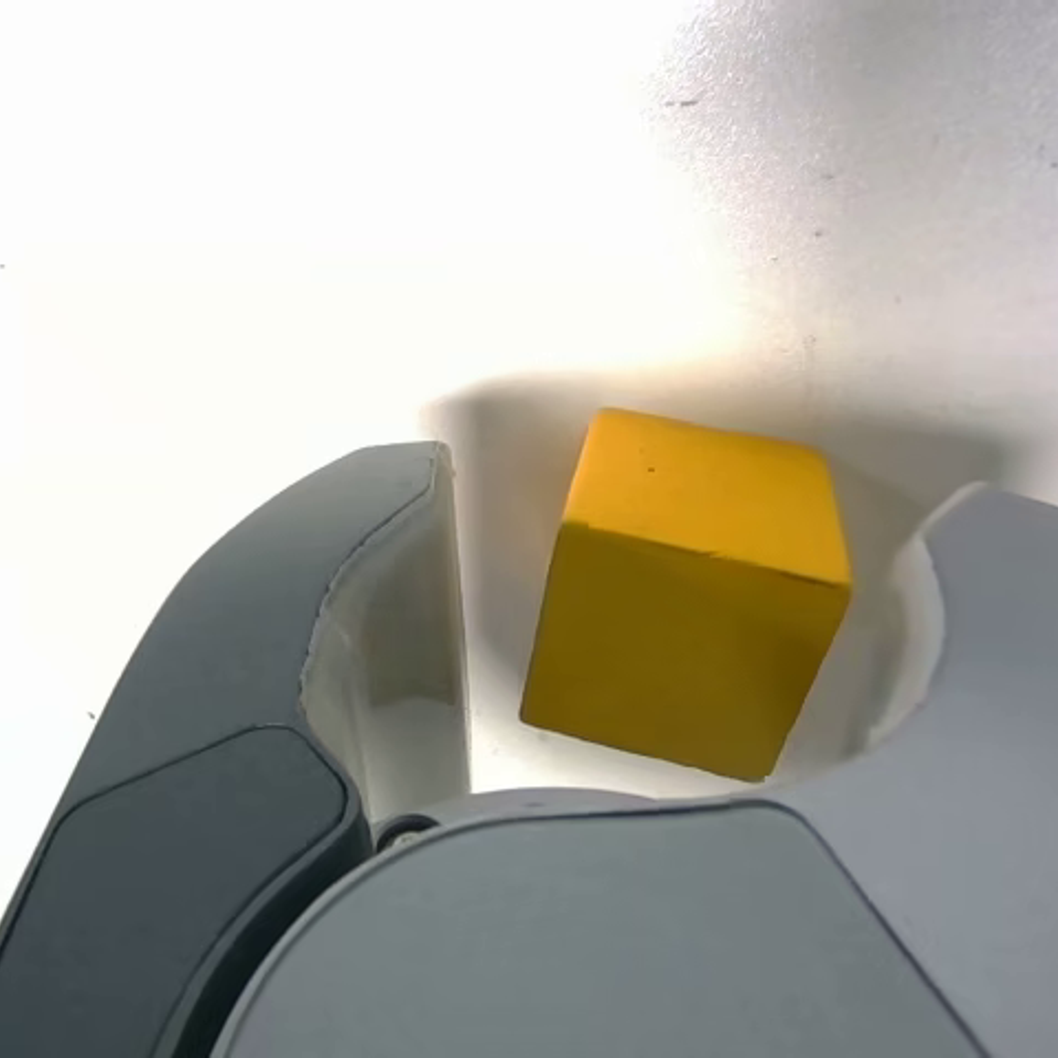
the yellow cube - width ... 4.0 centimetres
distance from camera to the yellow cube ... 12.0 centimetres
